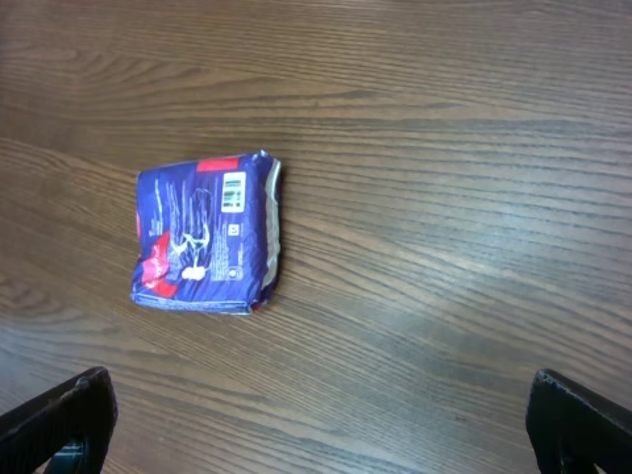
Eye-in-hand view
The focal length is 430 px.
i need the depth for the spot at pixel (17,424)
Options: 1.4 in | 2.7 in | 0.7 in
2.7 in
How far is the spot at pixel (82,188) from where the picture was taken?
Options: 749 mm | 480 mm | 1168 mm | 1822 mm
480 mm
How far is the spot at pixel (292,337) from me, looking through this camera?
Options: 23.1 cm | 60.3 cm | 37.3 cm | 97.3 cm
37.3 cm
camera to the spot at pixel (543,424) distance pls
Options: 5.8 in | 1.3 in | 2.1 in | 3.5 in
3.5 in
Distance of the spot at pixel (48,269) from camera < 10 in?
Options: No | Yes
No
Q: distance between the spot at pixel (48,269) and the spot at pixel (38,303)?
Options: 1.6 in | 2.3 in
1.6 in
